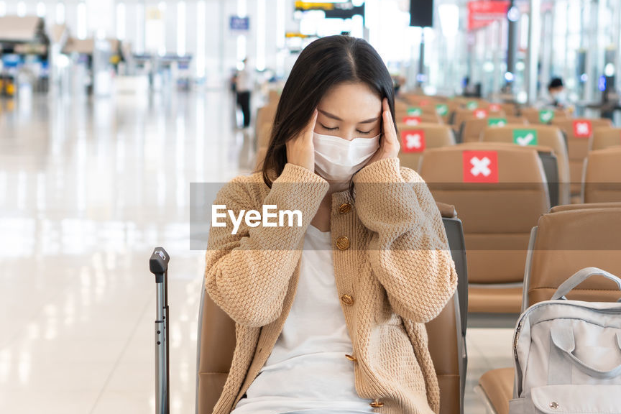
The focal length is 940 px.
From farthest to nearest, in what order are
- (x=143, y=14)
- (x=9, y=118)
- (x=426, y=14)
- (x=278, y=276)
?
(x=143, y=14), (x=9, y=118), (x=426, y=14), (x=278, y=276)

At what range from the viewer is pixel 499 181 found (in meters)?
3.58

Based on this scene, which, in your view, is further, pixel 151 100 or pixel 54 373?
pixel 151 100

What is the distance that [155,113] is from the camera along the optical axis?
25608 millimetres

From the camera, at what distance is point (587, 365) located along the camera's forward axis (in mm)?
1726

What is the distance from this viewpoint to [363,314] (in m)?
1.81

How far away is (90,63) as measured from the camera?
39.1m

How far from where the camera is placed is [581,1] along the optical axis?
18.0m

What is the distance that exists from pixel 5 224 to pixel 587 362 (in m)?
6.16

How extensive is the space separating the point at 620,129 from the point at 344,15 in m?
4.87

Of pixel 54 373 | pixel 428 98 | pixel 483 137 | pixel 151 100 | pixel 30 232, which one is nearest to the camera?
pixel 54 373

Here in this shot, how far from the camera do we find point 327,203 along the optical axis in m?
2.01

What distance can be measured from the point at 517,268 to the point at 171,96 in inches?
1520

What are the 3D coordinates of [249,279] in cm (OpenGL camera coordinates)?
(-12, -14, -178)

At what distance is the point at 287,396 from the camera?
181 cm

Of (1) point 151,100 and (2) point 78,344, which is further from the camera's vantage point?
(1) point 151,100

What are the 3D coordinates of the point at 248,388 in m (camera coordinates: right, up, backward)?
(-0.12, -0.36, -1.85)

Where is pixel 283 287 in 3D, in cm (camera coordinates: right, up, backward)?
(-5, -16, -181)

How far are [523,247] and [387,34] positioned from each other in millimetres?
33082

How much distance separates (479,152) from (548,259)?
1.63 meters

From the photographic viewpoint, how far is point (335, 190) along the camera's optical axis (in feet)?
6.63

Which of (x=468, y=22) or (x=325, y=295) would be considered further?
(x=468, y=22)

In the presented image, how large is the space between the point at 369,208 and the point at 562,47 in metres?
18.8
